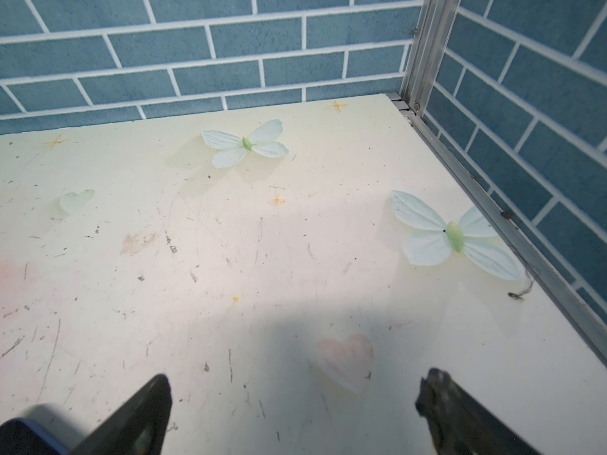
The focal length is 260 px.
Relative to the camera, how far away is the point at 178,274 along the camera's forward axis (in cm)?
20.3

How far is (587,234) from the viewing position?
0.766 ft

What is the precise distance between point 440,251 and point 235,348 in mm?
178

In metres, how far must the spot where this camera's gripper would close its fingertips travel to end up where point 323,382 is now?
0.075

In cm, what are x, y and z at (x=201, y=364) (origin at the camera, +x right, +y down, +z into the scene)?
(-6.6, 8.4, 16.0)

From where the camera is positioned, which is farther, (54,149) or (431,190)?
(54,149)

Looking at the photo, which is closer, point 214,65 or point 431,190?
point 431,190

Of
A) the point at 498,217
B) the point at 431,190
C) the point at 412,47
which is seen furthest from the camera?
the point at 412,47

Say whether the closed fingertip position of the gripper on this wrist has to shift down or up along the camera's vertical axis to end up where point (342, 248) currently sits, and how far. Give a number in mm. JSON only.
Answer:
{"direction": "up", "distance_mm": 36}

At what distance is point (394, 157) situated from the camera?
302 millimetres

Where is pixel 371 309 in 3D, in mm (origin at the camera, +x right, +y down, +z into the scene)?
(49, 56, 186)

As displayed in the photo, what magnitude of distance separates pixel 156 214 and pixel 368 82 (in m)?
0.367

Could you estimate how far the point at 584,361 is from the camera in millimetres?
166

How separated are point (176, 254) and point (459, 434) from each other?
8.33 inches

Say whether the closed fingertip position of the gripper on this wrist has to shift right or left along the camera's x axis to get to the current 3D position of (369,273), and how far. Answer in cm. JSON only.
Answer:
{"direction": "right", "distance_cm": 5.7}

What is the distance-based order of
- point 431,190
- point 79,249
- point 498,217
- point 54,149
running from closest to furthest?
point 79,249
point 431,190
point 498,217
point 54,149

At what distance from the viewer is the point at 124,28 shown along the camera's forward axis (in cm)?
31.9

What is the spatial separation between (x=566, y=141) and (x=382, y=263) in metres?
0.203

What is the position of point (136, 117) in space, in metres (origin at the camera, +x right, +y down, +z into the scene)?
(-0.258, -0.158, 0.390)

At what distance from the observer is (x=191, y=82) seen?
14.71 inches

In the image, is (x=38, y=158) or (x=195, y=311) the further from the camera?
(x=38, y=158)

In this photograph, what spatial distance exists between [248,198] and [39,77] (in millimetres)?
344

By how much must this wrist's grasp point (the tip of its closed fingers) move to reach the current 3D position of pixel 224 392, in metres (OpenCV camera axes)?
(-0.044, 0.041, 0.059)

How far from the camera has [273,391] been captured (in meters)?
0.152

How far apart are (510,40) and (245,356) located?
1.282ft

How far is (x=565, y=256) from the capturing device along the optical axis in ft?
0.818

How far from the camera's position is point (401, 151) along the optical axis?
0.311 metres
